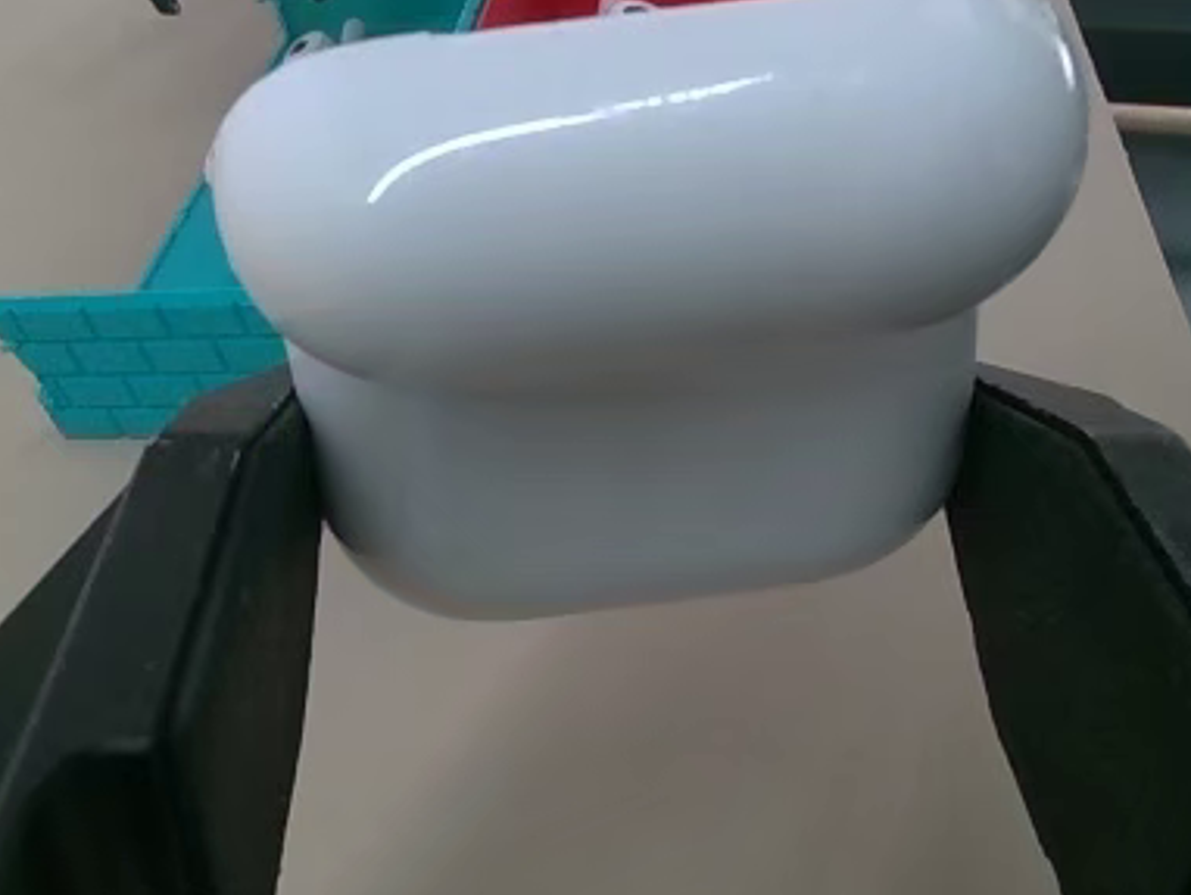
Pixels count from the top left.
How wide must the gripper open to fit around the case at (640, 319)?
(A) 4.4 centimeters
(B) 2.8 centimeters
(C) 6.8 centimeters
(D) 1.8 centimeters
(A) 4.4 centimeters
